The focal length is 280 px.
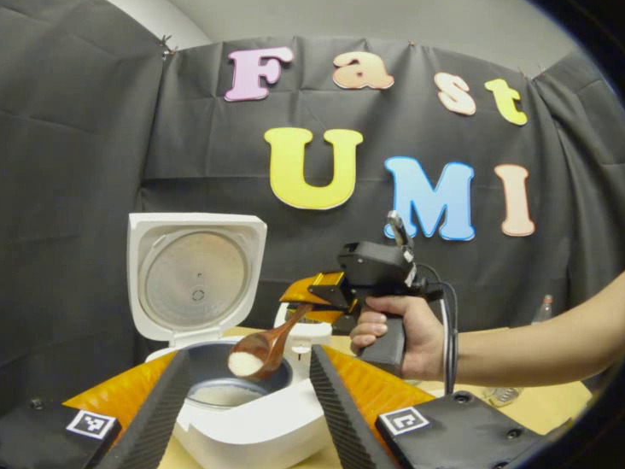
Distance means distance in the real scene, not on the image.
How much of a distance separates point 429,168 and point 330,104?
46.1 cm

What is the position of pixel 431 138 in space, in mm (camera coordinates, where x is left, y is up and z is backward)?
(-476, 400, -919)

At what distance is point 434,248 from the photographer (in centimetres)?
90.7

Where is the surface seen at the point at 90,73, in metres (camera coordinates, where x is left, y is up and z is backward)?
(0.723, 0.667, -0.554)

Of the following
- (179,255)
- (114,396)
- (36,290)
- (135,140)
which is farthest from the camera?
(135,140)

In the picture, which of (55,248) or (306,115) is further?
(306,115)

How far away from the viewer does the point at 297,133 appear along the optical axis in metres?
0.947

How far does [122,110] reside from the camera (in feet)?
2.492

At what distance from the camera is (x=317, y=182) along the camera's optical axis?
95.4 centimetres

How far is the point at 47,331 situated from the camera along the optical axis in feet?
1.543

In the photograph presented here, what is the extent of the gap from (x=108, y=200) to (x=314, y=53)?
1.103m

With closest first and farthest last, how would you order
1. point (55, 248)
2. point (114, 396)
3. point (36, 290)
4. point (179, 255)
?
1. point (114, 396)
2. point (179, 255)
3. point (36, 290)
4. point (55, 248)

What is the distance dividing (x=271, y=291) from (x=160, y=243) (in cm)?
63.7

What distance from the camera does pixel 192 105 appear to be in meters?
0.961

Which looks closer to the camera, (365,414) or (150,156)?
(365,414)

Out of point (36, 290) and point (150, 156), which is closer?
point (36, 290)

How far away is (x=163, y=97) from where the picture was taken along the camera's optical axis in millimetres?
955

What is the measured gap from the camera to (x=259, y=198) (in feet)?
3.108

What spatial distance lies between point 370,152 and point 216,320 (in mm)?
804

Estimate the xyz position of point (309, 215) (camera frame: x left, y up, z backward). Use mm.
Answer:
(9, 74, -947)

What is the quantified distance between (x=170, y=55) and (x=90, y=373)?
1.674 m

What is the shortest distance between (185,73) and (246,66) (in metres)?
0.297

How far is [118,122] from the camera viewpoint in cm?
75.1
